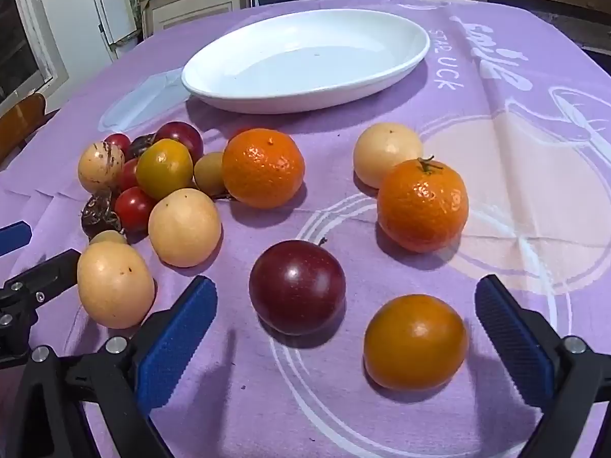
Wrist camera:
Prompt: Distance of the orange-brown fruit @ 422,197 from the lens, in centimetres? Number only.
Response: 13.6

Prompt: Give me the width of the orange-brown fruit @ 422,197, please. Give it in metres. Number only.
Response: 0.043

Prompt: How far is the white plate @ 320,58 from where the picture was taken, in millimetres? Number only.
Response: 326

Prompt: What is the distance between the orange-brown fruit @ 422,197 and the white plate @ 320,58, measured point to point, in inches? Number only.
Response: 9.8

